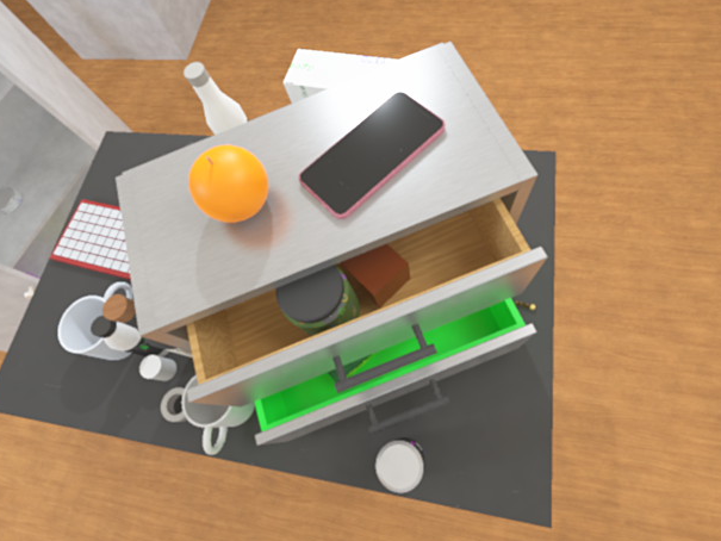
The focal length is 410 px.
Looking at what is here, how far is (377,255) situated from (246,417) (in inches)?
13.65

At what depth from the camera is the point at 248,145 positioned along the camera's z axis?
45.5 cm

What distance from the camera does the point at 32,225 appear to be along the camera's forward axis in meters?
1.362

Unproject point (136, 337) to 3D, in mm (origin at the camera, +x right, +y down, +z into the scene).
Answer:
(-333, 100, 615)

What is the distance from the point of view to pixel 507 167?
0.396 metres

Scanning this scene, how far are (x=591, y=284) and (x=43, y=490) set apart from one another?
6.355 ft

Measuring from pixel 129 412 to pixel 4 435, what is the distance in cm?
124.6

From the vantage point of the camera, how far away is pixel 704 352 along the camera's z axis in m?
1.213

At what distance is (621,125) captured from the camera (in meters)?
1.516

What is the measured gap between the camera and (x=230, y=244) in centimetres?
41.4

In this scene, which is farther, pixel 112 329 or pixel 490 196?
pixel 112 329

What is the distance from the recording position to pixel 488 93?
166.0cm

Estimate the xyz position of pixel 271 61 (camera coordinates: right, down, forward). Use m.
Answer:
(-0.415, -0.972, 1.912)

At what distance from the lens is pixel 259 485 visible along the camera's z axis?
1280mm

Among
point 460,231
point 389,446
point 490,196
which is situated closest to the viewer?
point 490,196

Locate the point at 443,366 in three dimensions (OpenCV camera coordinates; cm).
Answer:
(10.0, 11.5, 48.9)

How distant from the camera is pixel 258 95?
184.9cm

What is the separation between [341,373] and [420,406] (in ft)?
0.517

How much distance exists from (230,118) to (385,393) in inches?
19.14

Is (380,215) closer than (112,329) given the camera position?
Yes

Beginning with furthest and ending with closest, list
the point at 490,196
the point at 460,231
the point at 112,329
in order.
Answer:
the point at 112,329
the point at 460,231
the point at 490,196

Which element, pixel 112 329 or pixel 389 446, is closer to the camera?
pixel 389 446

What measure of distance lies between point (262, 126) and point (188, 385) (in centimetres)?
37.3
